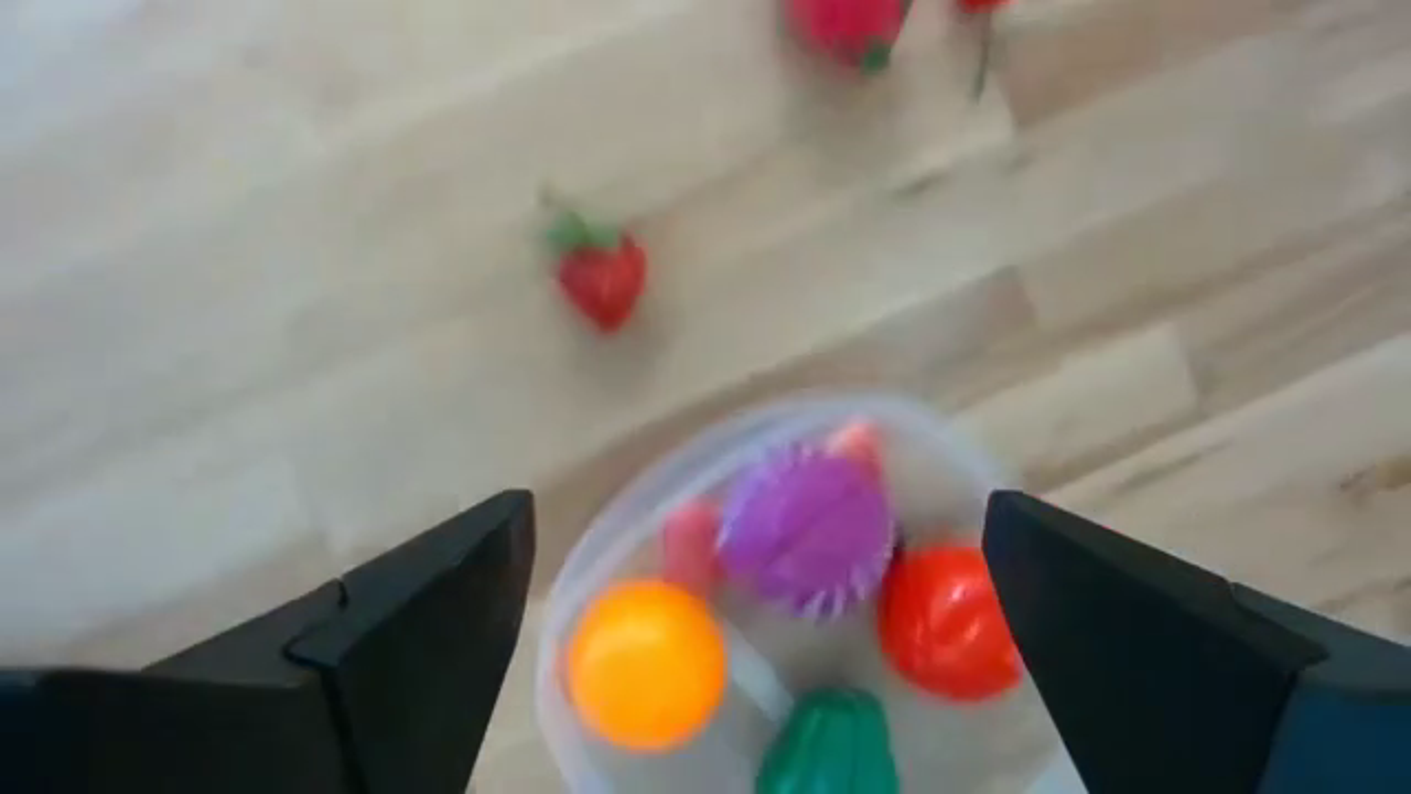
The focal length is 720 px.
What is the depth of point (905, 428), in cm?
26.7
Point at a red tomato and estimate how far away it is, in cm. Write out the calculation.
Pixel: (949, 623)
Edges: (913, 547), (967, 701)
Size in pixels = sqrt((967 - 913)^2 + (701 - 547)^2) = 163 px
Actual size: about 5.0 cm
Distance from the camera = focal length * actual size / size in pixels = 720 * 5.0 / 163 = 22.1 cm
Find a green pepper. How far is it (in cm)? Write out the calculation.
Pixel: (834, 742)
Edges: (774, 741), (891, 741)
Size in pixels = 891 - 774 = 117 px
Actual size: about 4.3 cm
Distance from the camera = focal length * actual size / size in pixels = 720 * 4.3 / 117 = 26.5 cm
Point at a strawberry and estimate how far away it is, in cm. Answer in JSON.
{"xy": [600, 274], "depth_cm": 24.2}
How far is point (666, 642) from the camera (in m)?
0.22
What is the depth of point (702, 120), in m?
0.26
